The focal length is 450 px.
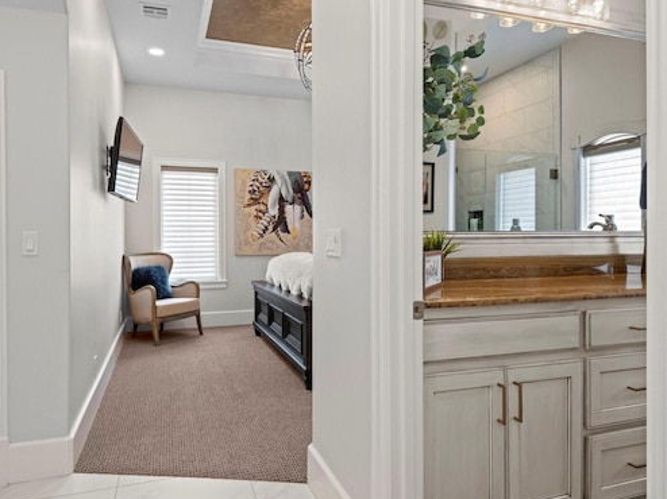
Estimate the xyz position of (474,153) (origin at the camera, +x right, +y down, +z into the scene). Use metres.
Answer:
(0.73, -0.50, 2.36)

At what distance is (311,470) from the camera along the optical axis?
6.79 ft

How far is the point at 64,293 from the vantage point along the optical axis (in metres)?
2.13

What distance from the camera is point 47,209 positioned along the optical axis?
6.81ft

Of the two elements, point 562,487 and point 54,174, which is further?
point 54,174

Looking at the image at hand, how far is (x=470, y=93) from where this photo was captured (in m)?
2.27

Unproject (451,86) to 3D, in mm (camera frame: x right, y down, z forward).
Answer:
(551, -770, 2124)

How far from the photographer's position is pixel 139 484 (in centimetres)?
210

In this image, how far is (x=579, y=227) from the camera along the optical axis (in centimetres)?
256

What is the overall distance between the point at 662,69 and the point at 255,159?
5.27 m

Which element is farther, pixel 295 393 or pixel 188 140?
pixel 188 140

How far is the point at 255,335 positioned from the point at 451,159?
3399 mm

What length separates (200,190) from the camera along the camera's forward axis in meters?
5.44

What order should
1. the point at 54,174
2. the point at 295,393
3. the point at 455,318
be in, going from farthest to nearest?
the point at 295,393
the point at 54,174
the point at 455,318

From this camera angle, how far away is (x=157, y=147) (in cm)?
516

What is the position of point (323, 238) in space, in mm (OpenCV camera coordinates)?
(-48, -51, 1922)

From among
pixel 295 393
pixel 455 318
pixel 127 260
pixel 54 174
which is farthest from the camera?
pixel 127 260

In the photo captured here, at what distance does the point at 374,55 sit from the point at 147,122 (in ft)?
14.7

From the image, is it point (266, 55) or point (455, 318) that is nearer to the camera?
point (455, 318)

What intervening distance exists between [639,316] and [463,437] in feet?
2.85

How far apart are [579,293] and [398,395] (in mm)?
839

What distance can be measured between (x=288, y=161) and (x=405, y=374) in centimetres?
471

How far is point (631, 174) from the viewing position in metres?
2.61
